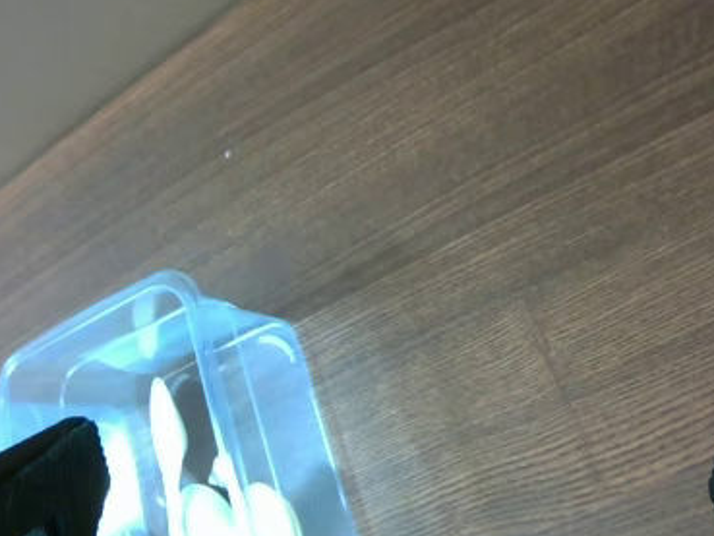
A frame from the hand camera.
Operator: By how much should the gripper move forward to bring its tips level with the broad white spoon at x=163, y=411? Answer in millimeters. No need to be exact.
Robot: ~227 millimeters
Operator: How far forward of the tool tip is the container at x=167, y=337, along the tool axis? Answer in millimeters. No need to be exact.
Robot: ~231 millimeters
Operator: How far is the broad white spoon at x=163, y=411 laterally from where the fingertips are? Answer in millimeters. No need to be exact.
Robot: 152 millimeters left
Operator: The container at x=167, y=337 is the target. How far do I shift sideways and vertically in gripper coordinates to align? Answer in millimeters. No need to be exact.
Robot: 142 millimeters left, 141 millimeters down
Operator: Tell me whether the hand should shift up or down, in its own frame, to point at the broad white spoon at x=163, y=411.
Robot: down
